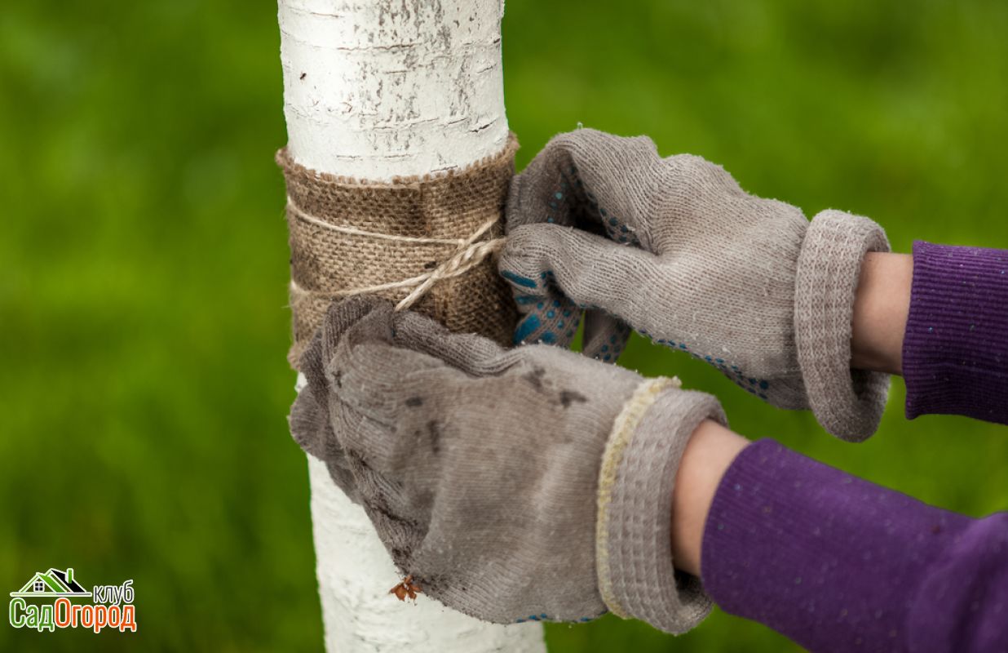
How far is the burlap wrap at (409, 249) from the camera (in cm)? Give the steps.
Endpoints: (276, 161), (514, 161)
True span ≈ 10.4 cm
Apparent span = 514 − 276 = 238 px
Focal length ≈ 4140 px
Distance from the camera = focal length × true span / apparent span = 4140 × 10.4 / 238 = 180.9 cm
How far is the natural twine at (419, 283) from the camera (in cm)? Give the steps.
Endpoints: (285, 205), (497, 223)
True span ≈ 9.3 cm
Apparent span = √((497 − 285)² + (223 − 205)²) = 213 px
Distance from the camera = focal length × true span / apparent span = 4140 × 9.3 / 213 = 180.8 cm
